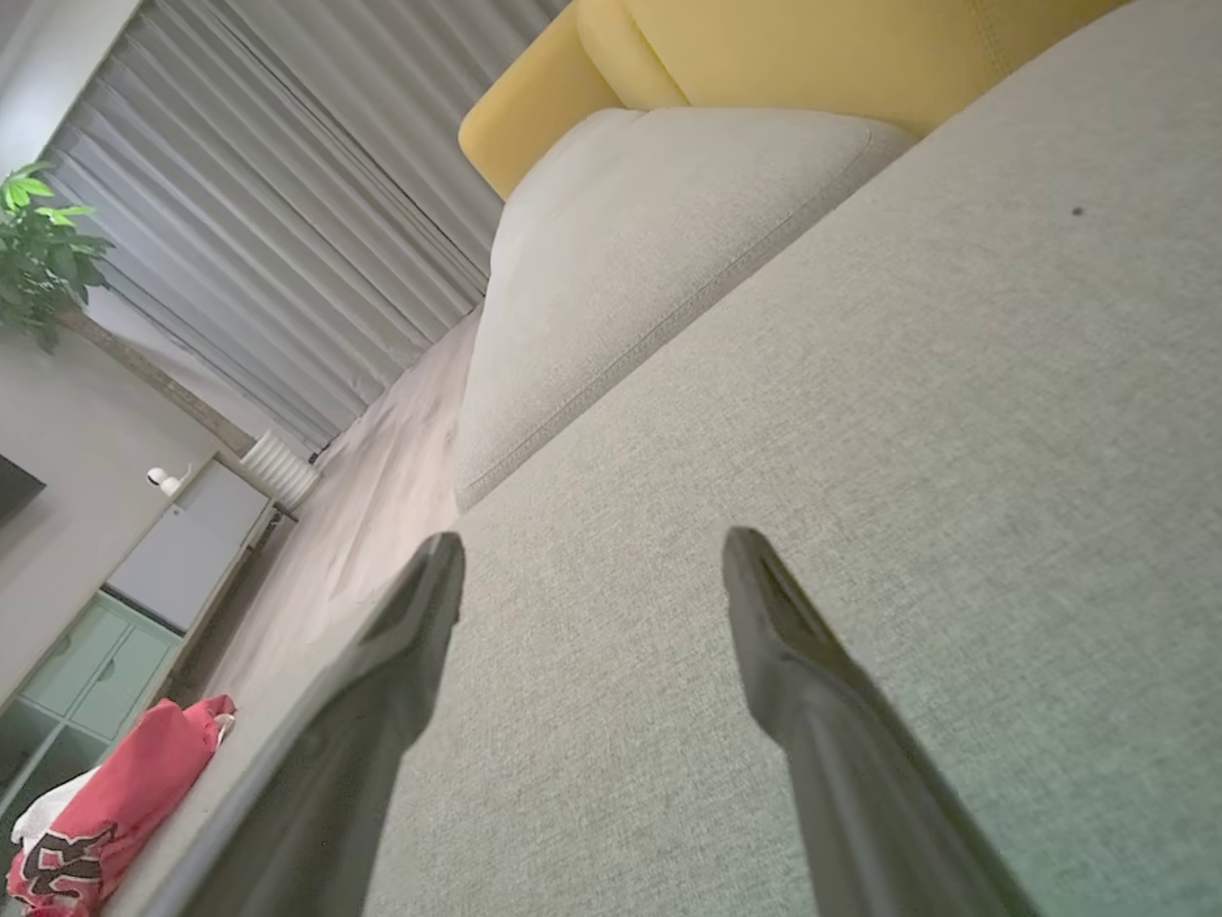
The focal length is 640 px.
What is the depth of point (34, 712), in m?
1.808
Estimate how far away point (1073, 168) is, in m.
0.244
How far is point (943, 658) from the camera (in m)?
0.159
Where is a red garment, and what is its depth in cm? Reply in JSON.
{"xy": [69, 869], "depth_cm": 45.8}
